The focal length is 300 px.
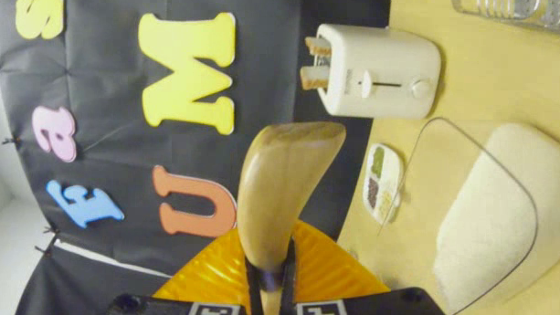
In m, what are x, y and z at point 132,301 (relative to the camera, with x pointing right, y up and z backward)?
(-0.042, -0.052, -0.070)

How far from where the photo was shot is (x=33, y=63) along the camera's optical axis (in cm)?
73.7

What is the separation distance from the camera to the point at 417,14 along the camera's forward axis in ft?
1.432

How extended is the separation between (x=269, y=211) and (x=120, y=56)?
84.9 centimetres

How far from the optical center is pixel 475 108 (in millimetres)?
318

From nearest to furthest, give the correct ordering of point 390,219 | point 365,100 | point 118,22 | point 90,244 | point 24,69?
1. point 365,100
2. point 390,219
3. point 118,22
4. point 24,69
5. point 90,244

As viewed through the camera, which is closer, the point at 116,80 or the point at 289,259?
the point at 289,259

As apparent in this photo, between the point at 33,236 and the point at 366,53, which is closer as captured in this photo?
the point at 366,53

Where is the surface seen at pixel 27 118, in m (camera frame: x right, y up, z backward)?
(-1.007, 0.117, -0.845)

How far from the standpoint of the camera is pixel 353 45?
0.350 meters

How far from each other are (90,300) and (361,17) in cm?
144.3

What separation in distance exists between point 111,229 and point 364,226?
96.2 cm

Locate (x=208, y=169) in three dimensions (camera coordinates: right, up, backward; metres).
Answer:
(-0.216, -0.046, -0.878)

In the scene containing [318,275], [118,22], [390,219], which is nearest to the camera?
[318,275]

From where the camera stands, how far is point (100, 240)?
3.553 ft

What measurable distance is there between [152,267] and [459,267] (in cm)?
117.0

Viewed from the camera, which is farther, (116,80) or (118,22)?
(116,80)

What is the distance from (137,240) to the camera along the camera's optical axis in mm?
1051

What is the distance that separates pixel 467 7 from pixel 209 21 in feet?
1.977

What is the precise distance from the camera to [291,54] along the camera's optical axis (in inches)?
26.83

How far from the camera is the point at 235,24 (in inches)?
25.78

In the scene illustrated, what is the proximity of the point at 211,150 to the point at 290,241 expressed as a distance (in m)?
0.753

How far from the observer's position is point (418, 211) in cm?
46.9
